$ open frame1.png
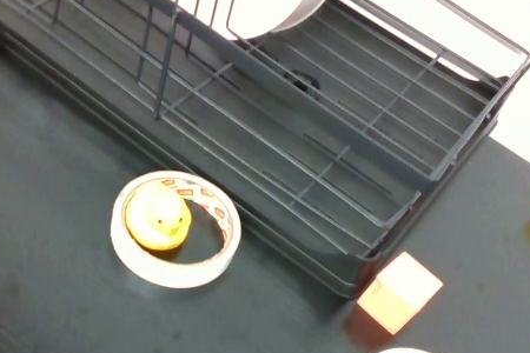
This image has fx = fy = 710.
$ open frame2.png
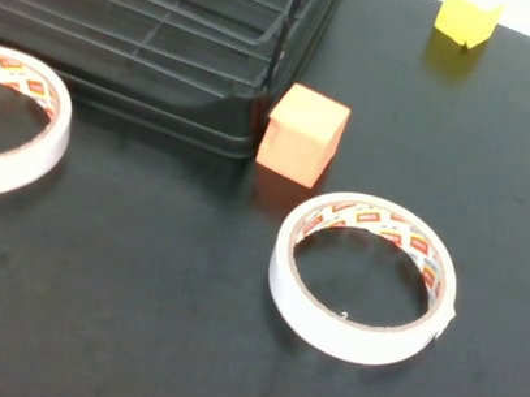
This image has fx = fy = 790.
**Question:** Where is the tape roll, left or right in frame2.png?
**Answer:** Right.

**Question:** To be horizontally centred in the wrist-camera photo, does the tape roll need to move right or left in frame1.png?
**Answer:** Right.

